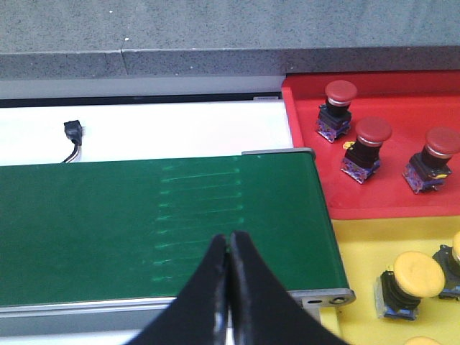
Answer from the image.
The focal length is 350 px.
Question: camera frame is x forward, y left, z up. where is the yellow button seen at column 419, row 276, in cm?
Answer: (28.0, -15.0, -8.8)

